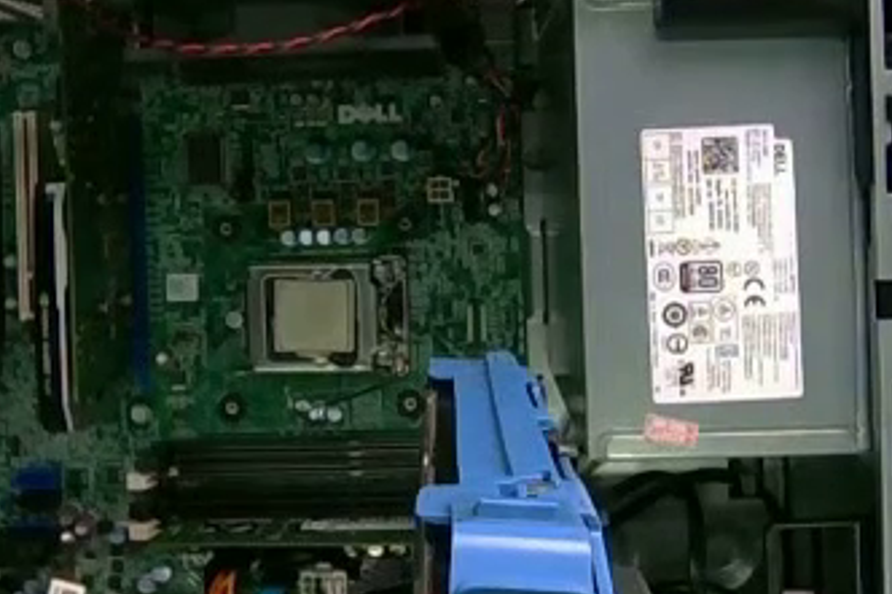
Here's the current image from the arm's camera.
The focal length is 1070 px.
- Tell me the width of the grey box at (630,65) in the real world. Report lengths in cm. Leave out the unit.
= 8.0
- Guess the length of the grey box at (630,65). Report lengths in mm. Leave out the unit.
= 117
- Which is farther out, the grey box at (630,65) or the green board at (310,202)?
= green board
